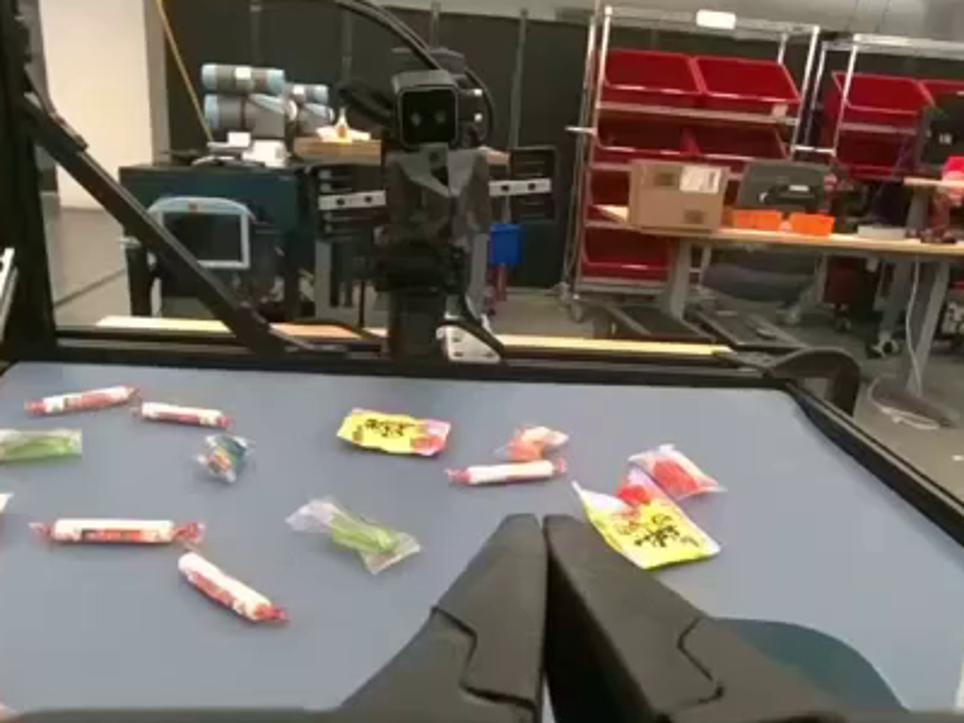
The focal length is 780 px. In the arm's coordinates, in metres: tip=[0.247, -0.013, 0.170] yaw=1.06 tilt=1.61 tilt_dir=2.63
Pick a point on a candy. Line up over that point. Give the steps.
Candy: at (218, 586)
Going straight down, the gripper lands: below the image
Error right in the image ≈ -0.133 m
Error up in the image ≈ 0.247 m
Image right, in the arm's axes = (cos(yaw), sin(yaw)) = (cos(1.06), sin(1.06)) = (0.489, 0.872)
Image up, in the arm's axes = (-sin(yaw), cos(yaw)) = (-0.872, 0.489)
Move = error right × image right + error up × image up = -0.133 × (0.489, 0.872) + 0.247 × (-0.872, 0.489) = (-0.280, 0.005) m
New position = tip + move = (0.247, -0.013) + (-0.280, 0.005) = (-0.033, -0.008) m
Distance to move = √((-0.280)² + 0.005²) = 0.280 m
Lined up before moving (within 0.02 m)? 0.280 ≥ 0.02, so no
